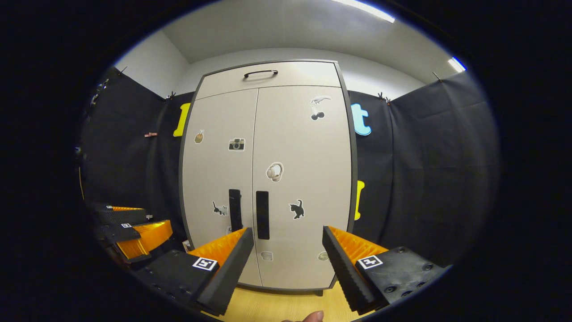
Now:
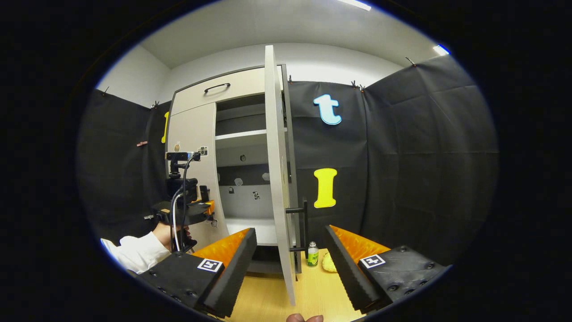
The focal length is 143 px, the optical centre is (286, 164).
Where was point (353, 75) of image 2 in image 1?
[380, 87]
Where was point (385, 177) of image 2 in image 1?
[409, 190]
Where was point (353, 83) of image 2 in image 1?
[380, 95]
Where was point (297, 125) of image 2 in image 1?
hidden
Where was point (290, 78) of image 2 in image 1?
hidden
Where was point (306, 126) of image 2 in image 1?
hidden
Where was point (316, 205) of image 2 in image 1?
hidden
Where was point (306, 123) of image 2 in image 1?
hidden
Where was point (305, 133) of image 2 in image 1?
hidden
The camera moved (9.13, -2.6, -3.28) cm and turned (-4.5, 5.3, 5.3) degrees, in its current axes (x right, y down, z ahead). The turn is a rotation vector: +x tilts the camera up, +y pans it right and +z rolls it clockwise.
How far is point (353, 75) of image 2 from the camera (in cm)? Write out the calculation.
Match in image 1: (380, 87)
Lens distortion: too large to triangulate
Estimated depth ~ 93.3 cm
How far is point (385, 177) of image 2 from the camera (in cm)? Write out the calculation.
Match in image 1: (409, 190)
Lens distortion: too large to triangulate
Estimated depth ~ 76.2 cm
